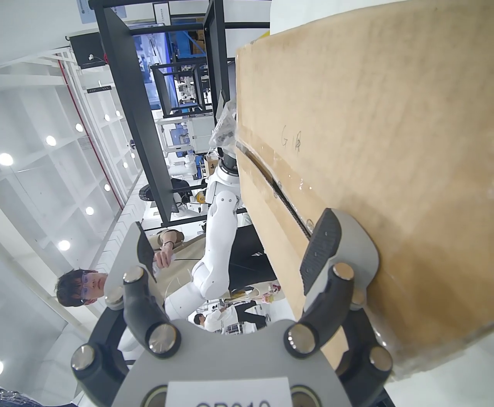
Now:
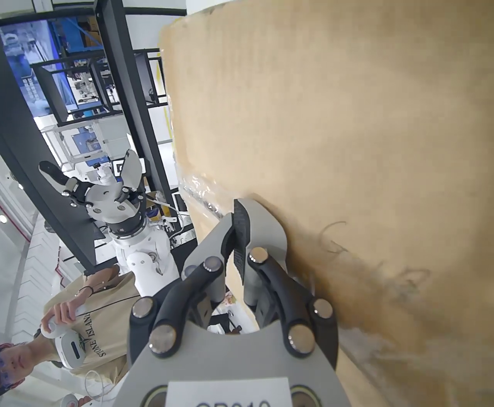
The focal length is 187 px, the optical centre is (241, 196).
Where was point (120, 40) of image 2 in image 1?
[218, 51]
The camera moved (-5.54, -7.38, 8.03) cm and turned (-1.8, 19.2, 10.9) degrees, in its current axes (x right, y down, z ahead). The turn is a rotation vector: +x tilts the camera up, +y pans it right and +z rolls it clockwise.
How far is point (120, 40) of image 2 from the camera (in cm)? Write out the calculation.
Match in image 1: (218, 51)
Lens distortion: too large to triangulate
Depth by eye ≈ 42.9 cm
